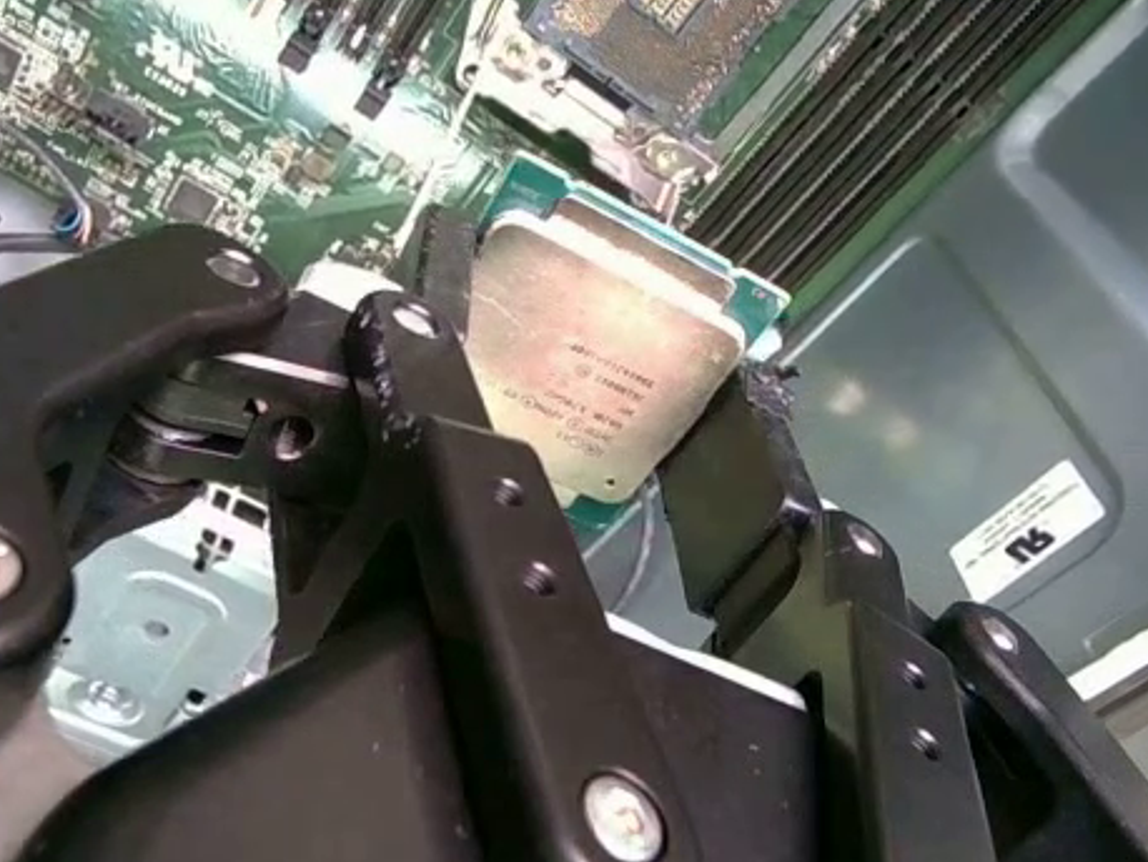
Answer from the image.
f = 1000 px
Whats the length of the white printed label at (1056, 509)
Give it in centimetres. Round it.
3 cm
